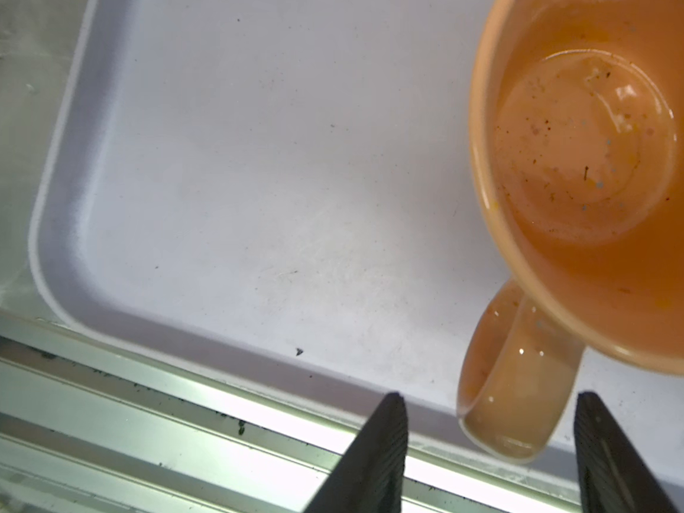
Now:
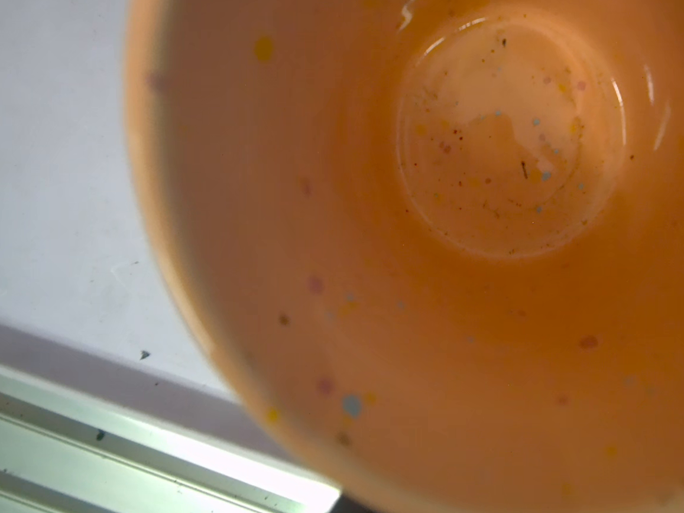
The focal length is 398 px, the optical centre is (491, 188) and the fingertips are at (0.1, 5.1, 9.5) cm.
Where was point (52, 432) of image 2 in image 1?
[201, 426]
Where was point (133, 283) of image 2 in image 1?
[292, 289]
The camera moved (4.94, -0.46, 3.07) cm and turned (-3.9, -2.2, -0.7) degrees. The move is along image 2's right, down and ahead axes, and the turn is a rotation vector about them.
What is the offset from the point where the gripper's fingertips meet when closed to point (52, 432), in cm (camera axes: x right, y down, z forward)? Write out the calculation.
Match in image 1: (201, 426)
Lens distortion: small
Corrected for the turn = (201, 426) rotated by (3.9, 2.2, 0.7) degrees = (231, 382)
Shift in x = 231 − 52 = 179 px
Pixels from centre = 231 − 491 = -260 px
Depth = (focal length × move right − pixels from centre × move ahead) ÷ shift = (398 × 4.94 − (-260) × 3.07) ÷ 179 = (1966.12 − (-798.2)) ÷ 179 = 2764.32 ÷ 179 = 15.4 cm
Right of the camera ≈ -17.0 cm
Down from the camera ≈ 8.8 cm
From the fingertips = (right, down, depth) − fingertips = (-17.0, 8.8, 15.4) − (0.1, 5.1, 9.5) = (-17.1, 3.7, 5.9) cm
Between the fingers? no
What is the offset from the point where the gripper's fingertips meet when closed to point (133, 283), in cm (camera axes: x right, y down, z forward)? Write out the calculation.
Match in image 1: (292, 289)
Lens distortion: small
Corrected for the turn = (292, 289) rotated by (3.9, 2.2, 0.7) degrees = (312, 257)
Shift in x = 312 − 133 = 179 px
Pixels from centre = 312 − 491 = -179 px
Depth = (focal length × move right − pixels from centre × move ahead) ÷ shift = (398 × 4.94 − (-179) × 3.07) ÷ 179 = (1966.12 − (-549.53)) ÷ 179 = 2515.65 ÷ 179 = 14.1 cm
Right of the camera ≈ -12.7 cm
Down from the camera ≈ 3.2 cm
From the fingertips = (right, down, depth) − fingertips = (-12.7, 3.2, 14.1) − (0.1, 5.1, 9.5) = (-12.8, -1.9, 4.6) cm
Between the fingers? no
